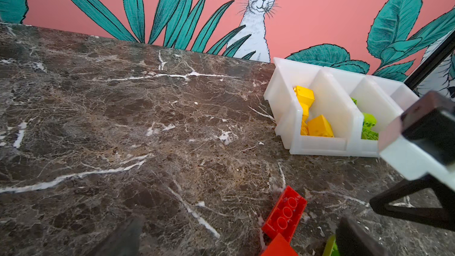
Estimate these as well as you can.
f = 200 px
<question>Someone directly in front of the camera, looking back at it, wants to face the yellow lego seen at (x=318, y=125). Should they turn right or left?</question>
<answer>Left.</answer>
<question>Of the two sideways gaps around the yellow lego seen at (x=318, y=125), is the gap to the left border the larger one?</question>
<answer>Yes.</answer>
